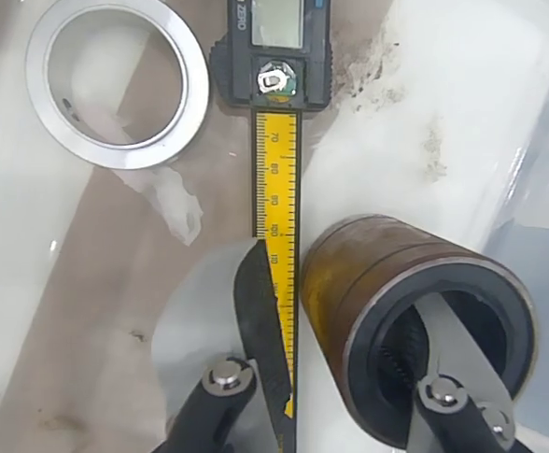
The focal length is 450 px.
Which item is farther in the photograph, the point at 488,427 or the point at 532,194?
the point at 532,194

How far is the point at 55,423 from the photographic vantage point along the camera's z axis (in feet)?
0.542

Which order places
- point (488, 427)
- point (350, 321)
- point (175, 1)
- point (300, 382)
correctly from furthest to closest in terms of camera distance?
point (300, 382), point (175, 1), point (350, 321), point (488, 427)

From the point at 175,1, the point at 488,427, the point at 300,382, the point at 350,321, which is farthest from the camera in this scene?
the point at 300,382

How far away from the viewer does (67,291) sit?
0.523 ft

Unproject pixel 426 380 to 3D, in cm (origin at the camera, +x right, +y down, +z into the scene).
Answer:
(3.2, 3.2, 8.9)

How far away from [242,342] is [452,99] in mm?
115

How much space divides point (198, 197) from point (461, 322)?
0.095m

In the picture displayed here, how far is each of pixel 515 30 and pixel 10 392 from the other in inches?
8.75

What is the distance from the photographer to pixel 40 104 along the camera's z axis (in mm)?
139

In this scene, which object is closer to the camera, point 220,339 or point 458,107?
point 220,339

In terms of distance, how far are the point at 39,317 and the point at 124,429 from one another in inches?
2.02

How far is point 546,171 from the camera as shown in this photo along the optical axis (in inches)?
6.03

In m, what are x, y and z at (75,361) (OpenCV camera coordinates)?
(-0.071, 0.048, 0.163)

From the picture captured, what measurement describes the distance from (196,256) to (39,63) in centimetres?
7.2

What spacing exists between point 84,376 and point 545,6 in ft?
0.700

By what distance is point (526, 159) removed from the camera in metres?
0.162

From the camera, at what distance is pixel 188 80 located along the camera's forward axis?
0.457ft

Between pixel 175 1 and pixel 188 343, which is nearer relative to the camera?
pixel 188 343

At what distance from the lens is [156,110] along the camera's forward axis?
0.502 ft

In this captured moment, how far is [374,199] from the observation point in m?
0.162

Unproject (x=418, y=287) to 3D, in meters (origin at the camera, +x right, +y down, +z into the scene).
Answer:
(0.033, 0.014, 0.100)

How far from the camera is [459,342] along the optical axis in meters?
0.100
